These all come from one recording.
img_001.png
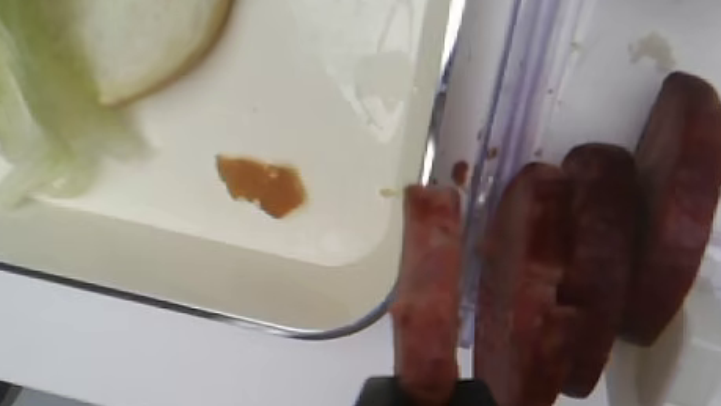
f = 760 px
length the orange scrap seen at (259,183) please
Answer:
About 2.5 cm.
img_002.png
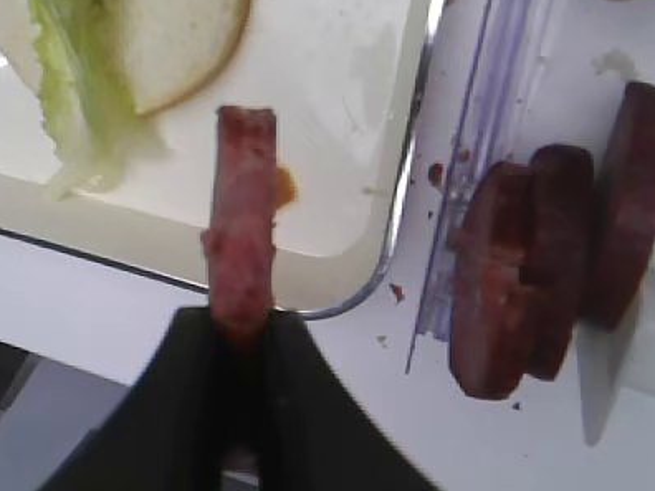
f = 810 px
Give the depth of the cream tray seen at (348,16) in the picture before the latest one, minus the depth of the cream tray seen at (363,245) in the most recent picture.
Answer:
-5.9 cm.
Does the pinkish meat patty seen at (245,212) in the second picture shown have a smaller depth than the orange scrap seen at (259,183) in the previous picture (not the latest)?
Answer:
Yes.
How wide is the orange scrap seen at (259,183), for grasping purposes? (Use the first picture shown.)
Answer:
About 1.2 cm.
